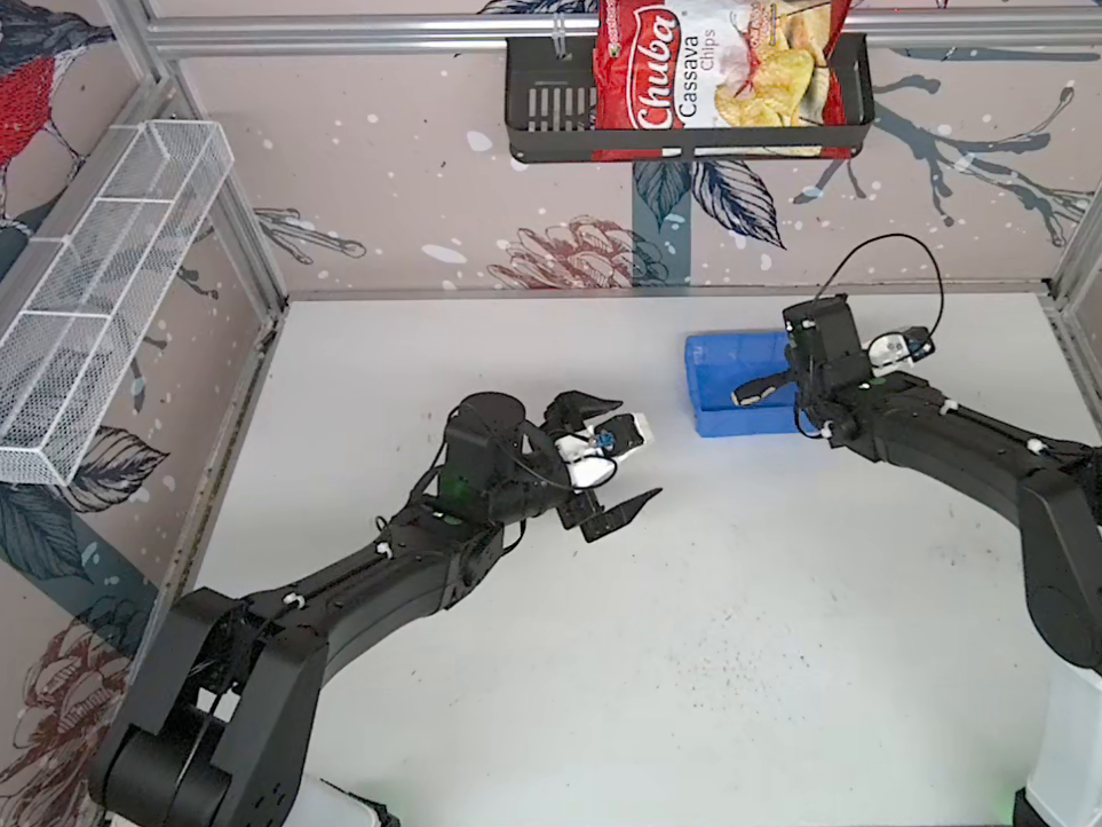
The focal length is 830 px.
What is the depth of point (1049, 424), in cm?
108.1
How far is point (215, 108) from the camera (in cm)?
104.1
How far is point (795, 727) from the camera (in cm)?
84.8
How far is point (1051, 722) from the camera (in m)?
0.61
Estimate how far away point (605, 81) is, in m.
0.91
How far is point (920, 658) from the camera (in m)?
0.89
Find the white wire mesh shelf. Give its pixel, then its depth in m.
(47, 390), 0.726 m
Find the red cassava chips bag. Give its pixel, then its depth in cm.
(668, 58), 89.1 cm
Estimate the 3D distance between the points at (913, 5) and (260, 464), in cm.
97.7
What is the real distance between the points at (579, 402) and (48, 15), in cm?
65.0
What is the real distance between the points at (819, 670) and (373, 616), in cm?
52.2
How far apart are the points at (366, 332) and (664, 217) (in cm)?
46.4
